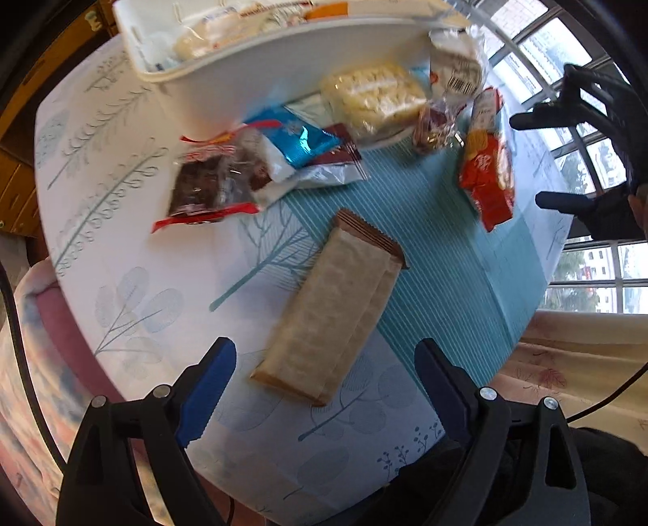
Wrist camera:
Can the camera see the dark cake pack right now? Yes.
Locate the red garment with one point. I don't see the red garment anywhere in the frame.
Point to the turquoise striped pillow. I can't find the turquoise striped pillow in this picture.
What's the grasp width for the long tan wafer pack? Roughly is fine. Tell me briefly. 6 cm wide.
